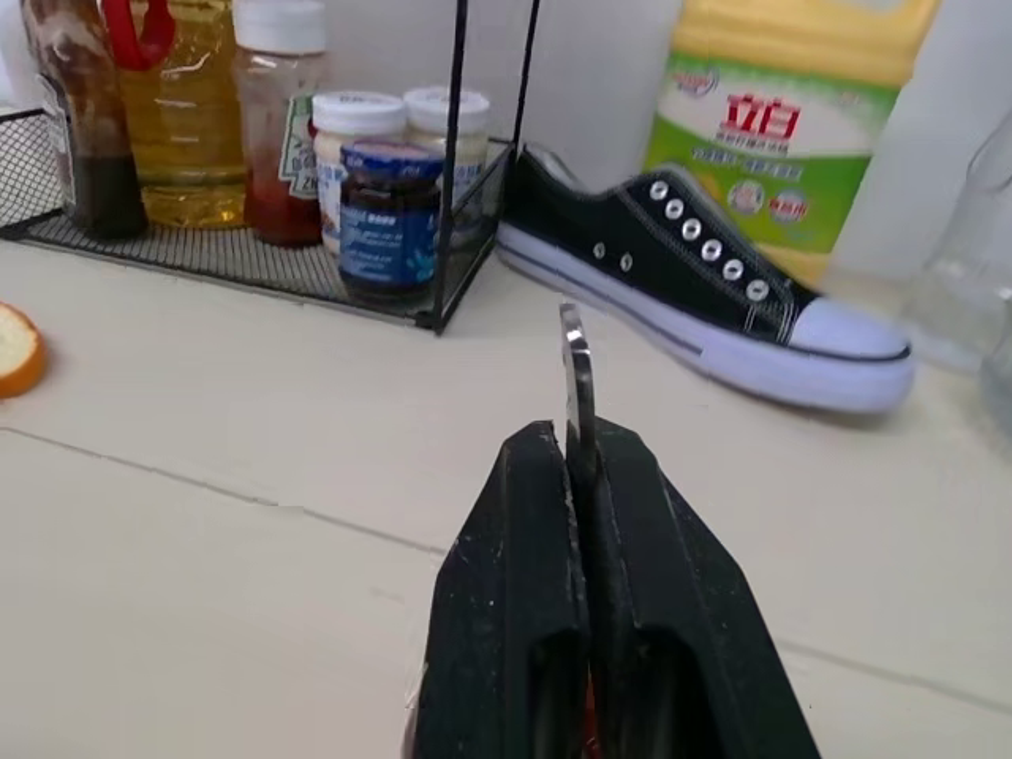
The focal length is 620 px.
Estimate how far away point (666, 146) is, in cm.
41.8
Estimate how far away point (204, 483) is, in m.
0.236
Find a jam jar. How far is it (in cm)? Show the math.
Position in the image: (388, 190)
Endpoints: (388, 297), (392, 142)
Span in the image = √((392 − 388)² + (297 − 142)²) = 155 px
Actual span ≈ 8.7 cm
Depth = focal length × actual span ÷ span in the image = 620 × 8.7 ÷ 155 = 34.8 cm
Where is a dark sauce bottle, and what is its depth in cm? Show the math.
Position in the image: (83, 103)
Endpoints: (48, 125), (123, 108)
Span in the image = √((123 − 48)² + (125 − 108)²) = 77 px
Actual span ≈ 4.7 cm
Depth = focal length × actual span ÷ span in the image = 620 × 4.7 ÷ 77 = 37.8 cm
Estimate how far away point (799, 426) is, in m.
0.322
